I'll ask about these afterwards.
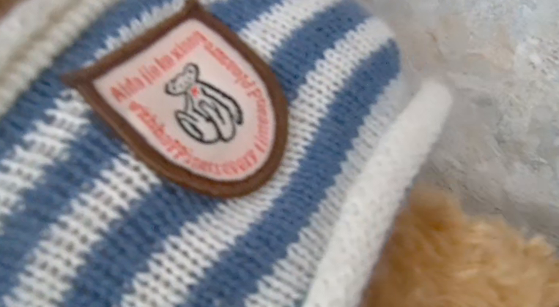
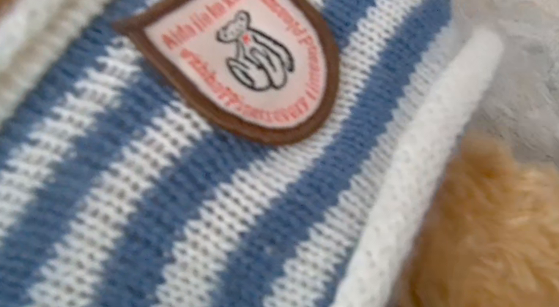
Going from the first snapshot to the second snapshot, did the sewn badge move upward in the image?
yes
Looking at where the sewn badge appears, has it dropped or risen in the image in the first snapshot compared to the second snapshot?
dropped
